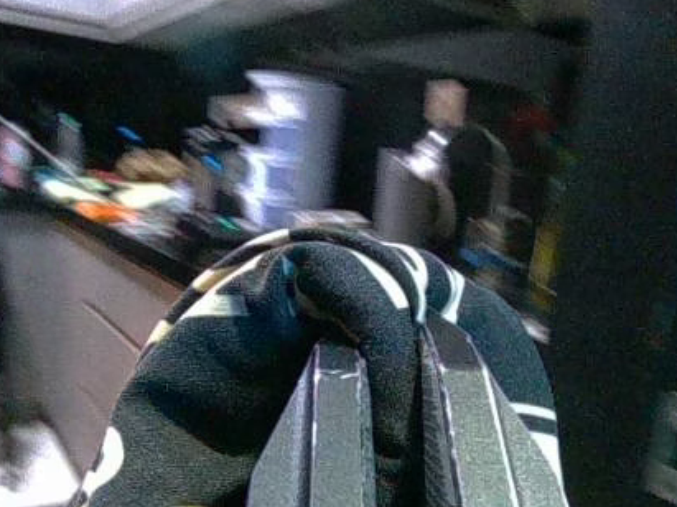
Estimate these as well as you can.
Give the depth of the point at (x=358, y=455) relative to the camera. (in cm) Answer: 7.3
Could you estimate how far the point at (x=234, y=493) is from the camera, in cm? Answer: 9.1
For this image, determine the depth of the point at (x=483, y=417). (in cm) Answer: 7.8
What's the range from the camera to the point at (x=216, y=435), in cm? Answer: 9.8
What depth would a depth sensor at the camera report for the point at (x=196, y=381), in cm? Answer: 9.8
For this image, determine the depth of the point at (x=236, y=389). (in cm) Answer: 9.8
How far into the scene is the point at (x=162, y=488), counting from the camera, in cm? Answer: 9.1
